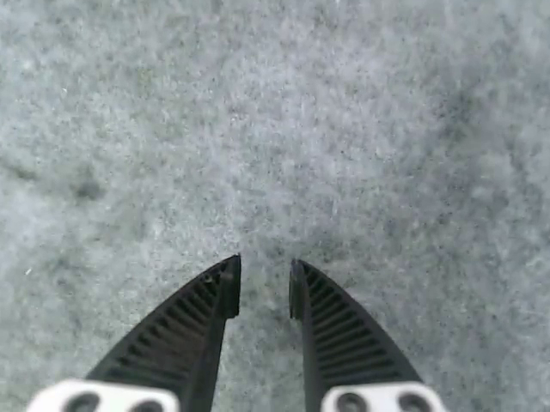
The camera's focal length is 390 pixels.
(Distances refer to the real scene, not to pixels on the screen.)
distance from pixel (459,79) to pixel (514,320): 10 cm
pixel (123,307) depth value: 15 cm
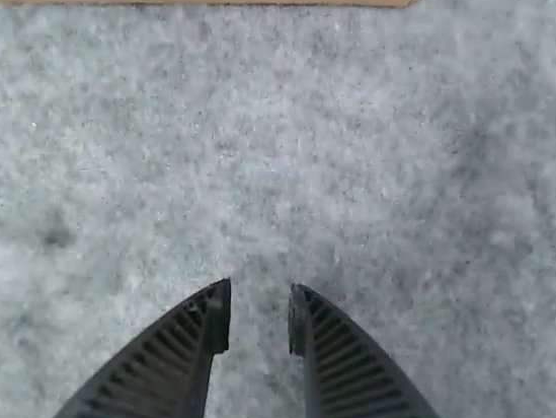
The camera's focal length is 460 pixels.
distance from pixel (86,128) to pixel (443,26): 13 cm
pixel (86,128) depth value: 16 cm
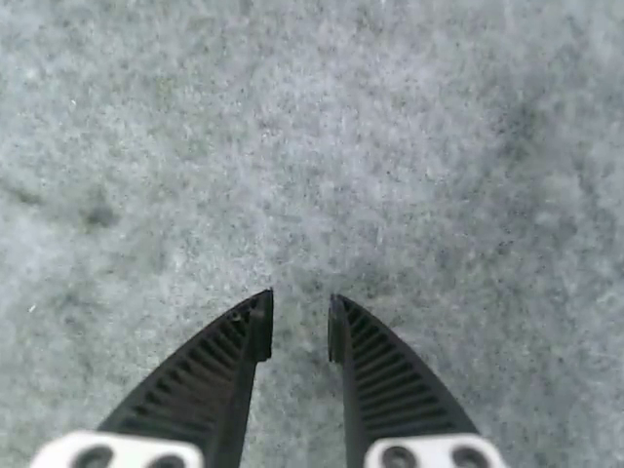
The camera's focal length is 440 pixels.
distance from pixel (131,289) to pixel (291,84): 8 cm
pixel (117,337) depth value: 14 cm
